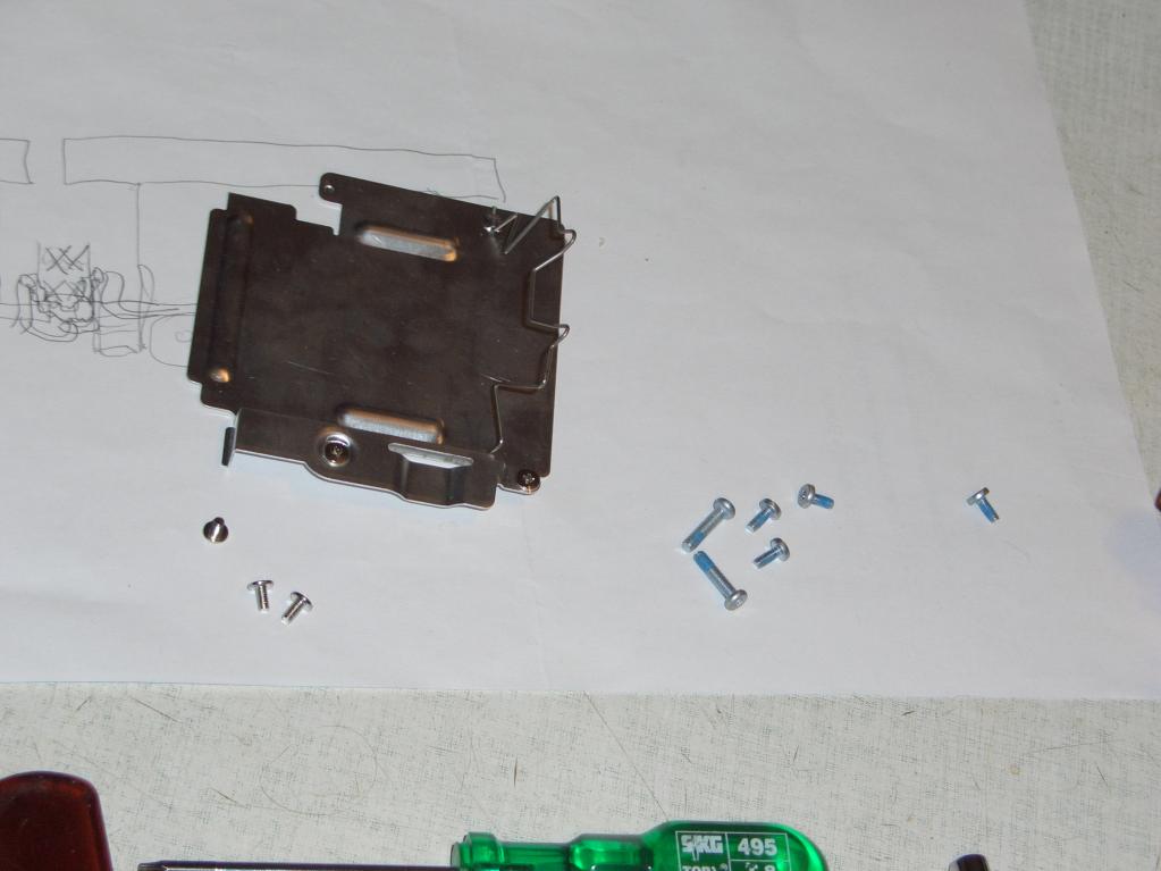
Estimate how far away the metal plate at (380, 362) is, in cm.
61.3
